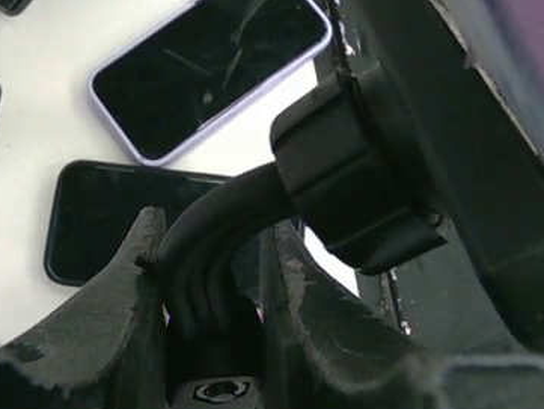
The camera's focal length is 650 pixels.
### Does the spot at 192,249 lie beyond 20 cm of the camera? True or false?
False

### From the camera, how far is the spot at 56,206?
38.5 cm or so.

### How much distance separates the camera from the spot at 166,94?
Estimated at 40.0 cm.

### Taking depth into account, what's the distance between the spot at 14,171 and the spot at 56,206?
approx 3.8 cm

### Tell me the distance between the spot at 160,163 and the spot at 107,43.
roughly 9.0 cm

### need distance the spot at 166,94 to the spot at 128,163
Around 4.9 cm, point to point.

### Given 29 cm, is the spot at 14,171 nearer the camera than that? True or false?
False

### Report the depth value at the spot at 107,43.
About 41.0 cm.

